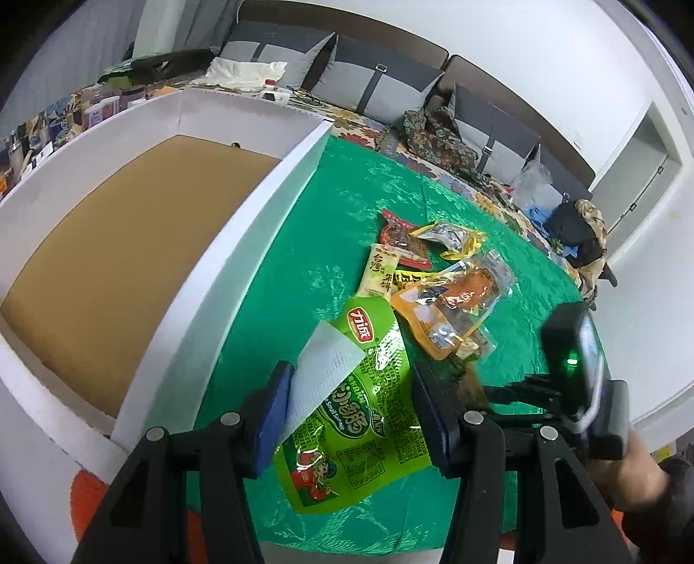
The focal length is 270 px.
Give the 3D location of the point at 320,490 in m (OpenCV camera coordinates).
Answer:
(-0.013, 0.087, 0.097)

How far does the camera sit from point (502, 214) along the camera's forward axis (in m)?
0.953

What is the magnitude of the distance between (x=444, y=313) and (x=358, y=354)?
0.230 meters

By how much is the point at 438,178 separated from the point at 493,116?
2.265 feet

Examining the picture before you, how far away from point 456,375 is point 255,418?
255mm

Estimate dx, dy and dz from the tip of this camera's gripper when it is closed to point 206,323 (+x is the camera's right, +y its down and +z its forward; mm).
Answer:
(-87, -19, 14)

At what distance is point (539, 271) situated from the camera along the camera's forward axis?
23.25 inches

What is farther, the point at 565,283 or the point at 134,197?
the point at 565,283

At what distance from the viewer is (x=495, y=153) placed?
3.633ft

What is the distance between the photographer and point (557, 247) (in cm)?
103.0

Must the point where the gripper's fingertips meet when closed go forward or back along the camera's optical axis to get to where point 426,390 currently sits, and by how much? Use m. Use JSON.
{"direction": "back", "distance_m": 0.039}

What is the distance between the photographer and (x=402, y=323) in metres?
0.302

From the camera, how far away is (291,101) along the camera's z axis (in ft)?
2.874

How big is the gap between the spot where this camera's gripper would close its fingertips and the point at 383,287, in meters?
0.187

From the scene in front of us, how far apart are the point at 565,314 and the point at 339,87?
135.1 centimetres

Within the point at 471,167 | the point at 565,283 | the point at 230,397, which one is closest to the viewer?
the point at 230,397

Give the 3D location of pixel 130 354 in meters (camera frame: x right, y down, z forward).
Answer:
(-0.183, 0.048, 0.163)

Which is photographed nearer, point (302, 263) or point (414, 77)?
point (302, 263)

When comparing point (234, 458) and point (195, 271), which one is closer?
point (234, 458)

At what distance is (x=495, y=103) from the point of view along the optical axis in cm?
101.9

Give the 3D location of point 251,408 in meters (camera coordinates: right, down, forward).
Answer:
(-0.033, 0.037, 0.080)

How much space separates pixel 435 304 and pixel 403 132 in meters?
0.998

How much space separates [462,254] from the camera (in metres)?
0.402

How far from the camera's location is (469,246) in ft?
1.384

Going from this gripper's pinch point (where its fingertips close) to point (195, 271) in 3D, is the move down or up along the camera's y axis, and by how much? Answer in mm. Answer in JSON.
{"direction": "up", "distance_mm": 49}

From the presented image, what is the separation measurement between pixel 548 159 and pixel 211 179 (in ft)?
5.527

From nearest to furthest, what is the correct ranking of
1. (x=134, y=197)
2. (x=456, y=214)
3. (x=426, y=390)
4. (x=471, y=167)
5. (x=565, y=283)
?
(x=426, y=390)
(x=134, y=197)
(x=456, y=214)
(x=565, y=283)
(x=471, y=167)
